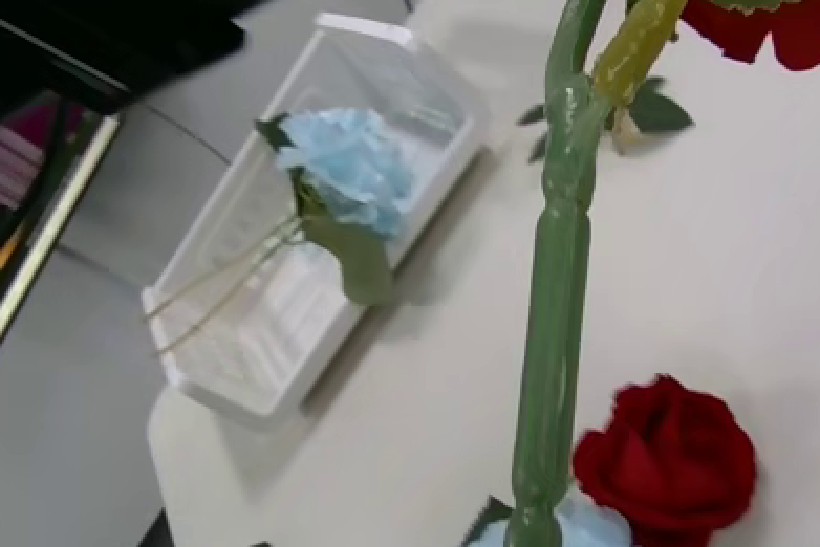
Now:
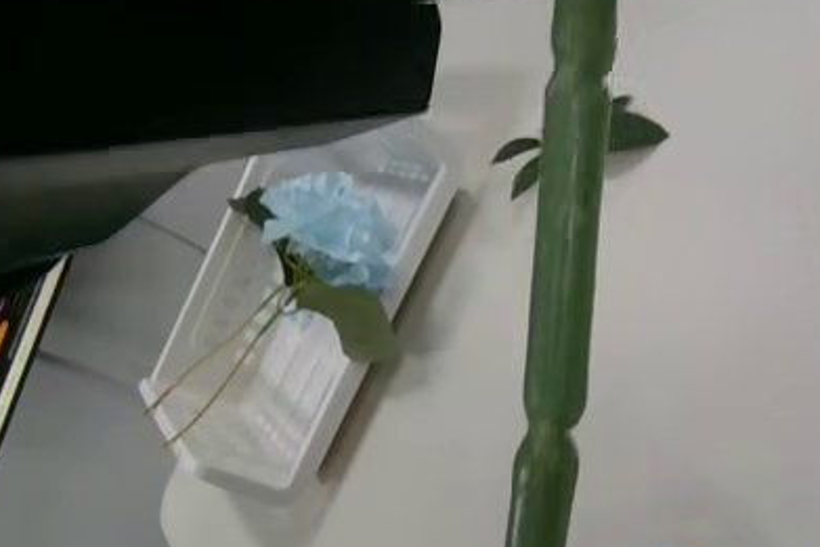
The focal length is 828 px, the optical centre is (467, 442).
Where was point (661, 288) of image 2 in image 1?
[657, 274]
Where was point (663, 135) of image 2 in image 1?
[689, 122]
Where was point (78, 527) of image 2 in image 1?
[74, 425]
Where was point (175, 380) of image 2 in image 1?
[176, 292]
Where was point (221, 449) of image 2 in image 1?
[210, 368]
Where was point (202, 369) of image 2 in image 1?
[206, 287]
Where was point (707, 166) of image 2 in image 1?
[723, 159]
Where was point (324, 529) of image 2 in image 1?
[297, 461]
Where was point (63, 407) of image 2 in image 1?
[75, 305]
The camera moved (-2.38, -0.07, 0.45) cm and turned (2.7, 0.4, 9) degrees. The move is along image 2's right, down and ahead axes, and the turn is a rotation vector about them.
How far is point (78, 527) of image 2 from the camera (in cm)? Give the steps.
Match in image 1: (74, 425)
Lens distortion: small
Without the rotation = (74, 425) rotated by (-2.7, -0.4, -9) degrees = (71, 526)
Disparity in x = 71 - 78 = -7 px, too small to triangulate
Estimated depth ≈ 239.9 cm
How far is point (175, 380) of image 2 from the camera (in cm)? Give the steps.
Match in image 1: (176, 292)
Lens distortion: small
Without the rotation = (176, 292) rotated by (-2.7, -0.4, -9) degrees = (155, 379)
Disparity in x = 155 - 175 = -20 px
Pixels from centre = 155 - 467 = -312 px
Depth = (focal length · move right - pixels from centre · move ahead) / disparity = (828 · (-2.38) - (-312) · 0.45) / (-20) = (-1970.64 - (-140.4)) / (-20) = -1830.24 / (-20) = 91.5 cm
